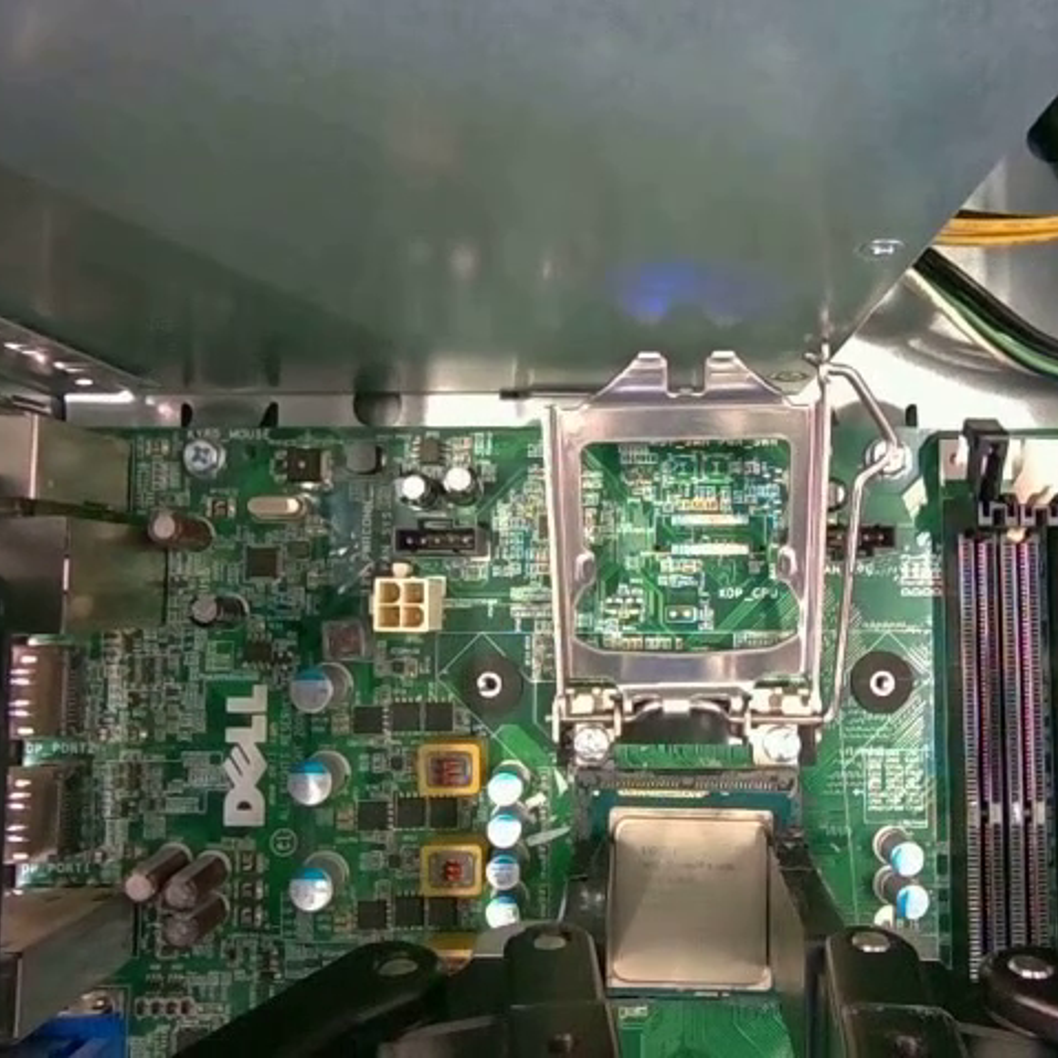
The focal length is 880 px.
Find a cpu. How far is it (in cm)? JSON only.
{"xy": [690, 904], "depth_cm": 15.8}
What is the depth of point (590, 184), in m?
0.09
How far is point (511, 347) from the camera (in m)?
0.15
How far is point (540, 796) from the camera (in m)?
0.17
